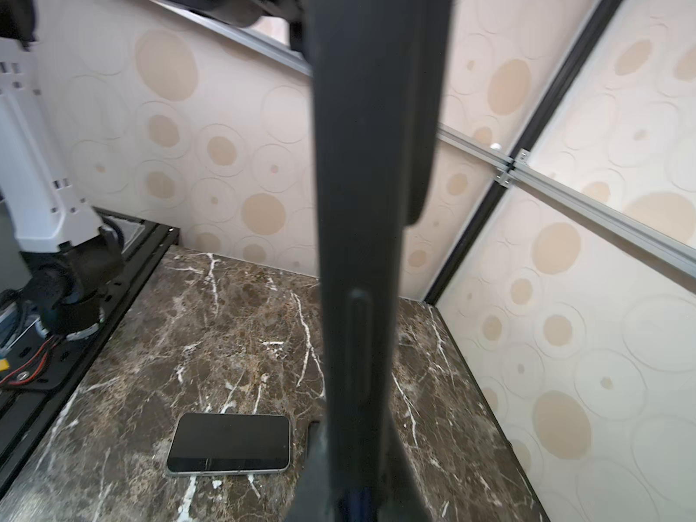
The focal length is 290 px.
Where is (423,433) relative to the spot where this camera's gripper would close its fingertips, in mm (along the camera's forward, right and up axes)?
(422, 132, -235)

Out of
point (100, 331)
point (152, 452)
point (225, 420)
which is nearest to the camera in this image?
point (152, 452)

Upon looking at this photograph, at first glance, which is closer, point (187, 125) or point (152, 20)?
point (152, 20)

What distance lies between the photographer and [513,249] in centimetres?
70.1

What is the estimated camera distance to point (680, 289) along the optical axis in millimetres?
408

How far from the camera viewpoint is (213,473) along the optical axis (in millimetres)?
362

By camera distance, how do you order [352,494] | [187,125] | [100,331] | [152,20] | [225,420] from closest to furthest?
[352,494] → [225,420] → [100,331] → [152,20] → [187,125]

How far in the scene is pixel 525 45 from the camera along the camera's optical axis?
0.611m

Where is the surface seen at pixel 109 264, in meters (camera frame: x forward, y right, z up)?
(0.399, -0.316, -0.004)

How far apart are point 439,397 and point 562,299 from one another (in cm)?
30.8

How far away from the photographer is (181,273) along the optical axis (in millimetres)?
603

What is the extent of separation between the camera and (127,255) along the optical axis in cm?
58.6

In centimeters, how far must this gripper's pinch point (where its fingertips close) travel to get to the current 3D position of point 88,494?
39.0

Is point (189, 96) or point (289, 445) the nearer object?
point (289, 445)

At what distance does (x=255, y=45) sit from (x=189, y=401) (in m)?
0.556

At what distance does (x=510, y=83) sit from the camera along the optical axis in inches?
25.48

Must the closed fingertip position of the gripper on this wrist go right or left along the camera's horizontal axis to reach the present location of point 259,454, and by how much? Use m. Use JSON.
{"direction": "left", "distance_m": 0.119}

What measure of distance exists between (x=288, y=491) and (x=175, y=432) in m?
0.160

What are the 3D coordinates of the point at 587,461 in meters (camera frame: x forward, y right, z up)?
(0.472, 0.397, -0.310)

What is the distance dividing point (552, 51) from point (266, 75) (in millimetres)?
617

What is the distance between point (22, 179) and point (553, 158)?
2.883ft

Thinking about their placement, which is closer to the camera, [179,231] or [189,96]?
[189,96]

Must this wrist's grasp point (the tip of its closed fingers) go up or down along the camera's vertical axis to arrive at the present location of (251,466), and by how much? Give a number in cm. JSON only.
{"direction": "down", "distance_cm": 19.6}

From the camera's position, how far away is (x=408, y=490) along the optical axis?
0.061m

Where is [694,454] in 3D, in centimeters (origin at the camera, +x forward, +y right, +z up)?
(36.7, 45.2, -23.6)

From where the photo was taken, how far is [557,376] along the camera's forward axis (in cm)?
54.6

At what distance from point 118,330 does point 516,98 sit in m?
0.899
